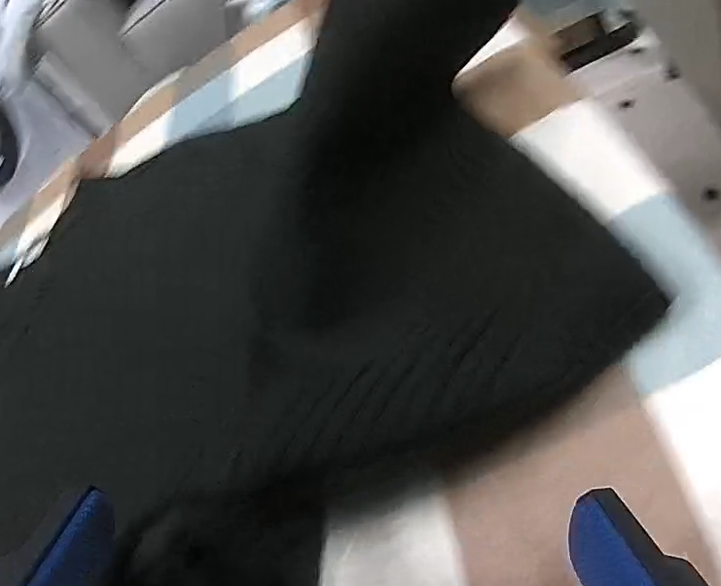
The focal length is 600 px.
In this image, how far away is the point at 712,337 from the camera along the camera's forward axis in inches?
6.20

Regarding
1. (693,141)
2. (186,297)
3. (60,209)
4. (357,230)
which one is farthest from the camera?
(693,141)

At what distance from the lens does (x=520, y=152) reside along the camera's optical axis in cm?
22.6

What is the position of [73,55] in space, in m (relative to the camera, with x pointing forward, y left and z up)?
(1.512, 0.837, 0.716)

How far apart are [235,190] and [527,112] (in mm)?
160

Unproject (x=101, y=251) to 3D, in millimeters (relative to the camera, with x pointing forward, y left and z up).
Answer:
(371, 173, 30)

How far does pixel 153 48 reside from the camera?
1.548 metres

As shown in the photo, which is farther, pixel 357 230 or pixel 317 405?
pixel 357 230

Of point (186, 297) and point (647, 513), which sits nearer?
point (647, 513)

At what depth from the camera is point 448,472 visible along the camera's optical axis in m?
0.179

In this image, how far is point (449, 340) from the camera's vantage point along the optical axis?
189 millimetres

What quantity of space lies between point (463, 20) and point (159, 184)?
23.6 centimetres

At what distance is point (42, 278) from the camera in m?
0.410

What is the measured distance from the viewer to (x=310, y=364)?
0.200m

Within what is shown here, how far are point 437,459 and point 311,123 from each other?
0.138 m

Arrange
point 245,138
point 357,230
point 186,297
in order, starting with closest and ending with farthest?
point 357,230 → point 186,297 → point 245,138

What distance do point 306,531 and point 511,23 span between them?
28.3 centimetres

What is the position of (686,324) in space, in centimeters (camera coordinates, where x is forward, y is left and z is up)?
(16.4, -10.1, -0.8)

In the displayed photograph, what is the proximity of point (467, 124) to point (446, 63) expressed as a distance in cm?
2.8

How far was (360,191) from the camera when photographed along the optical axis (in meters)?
0.238

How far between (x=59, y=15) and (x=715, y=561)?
1.816m

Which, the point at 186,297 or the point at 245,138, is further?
the point at 245,138

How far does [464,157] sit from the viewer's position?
0.779 ft
